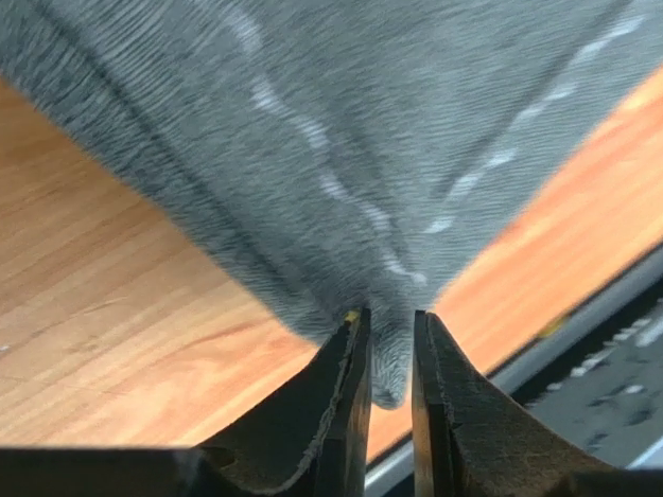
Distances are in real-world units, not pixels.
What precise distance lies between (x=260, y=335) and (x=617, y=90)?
120mm

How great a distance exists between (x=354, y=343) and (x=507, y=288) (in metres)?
0.11

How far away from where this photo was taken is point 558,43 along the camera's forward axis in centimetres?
16.7

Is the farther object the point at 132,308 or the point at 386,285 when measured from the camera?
the point at 386,285

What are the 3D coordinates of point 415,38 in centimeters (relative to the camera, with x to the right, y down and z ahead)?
(1.8, -4.5, 14.6)

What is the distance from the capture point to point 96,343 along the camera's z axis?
0.15 meters

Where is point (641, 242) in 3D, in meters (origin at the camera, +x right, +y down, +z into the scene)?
(0.115, -0.002, 0.246)

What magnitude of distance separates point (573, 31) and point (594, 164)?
52 mm

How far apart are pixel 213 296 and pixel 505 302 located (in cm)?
10.3

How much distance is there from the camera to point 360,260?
0.17 meters

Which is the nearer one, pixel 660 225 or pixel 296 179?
pixel 296 179

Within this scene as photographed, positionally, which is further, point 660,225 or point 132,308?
point 660,225

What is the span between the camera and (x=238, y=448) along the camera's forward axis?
3.07 inches

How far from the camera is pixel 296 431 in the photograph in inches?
3.32

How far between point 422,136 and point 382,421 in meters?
0.10

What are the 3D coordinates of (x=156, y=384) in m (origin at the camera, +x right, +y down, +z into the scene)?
(-0.040, 0.032, 0.165)

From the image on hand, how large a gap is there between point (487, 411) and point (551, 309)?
0.16m

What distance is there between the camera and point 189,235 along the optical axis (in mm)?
146

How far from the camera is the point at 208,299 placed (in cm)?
15.9

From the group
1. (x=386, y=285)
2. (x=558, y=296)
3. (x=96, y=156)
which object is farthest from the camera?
(x=558, y=296)

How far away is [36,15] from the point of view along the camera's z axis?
11.0 cm

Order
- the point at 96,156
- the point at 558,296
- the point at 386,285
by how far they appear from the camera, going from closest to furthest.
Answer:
the point at 96,156
the point at 386,285
the point at 558,296

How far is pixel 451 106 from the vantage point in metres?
0.16
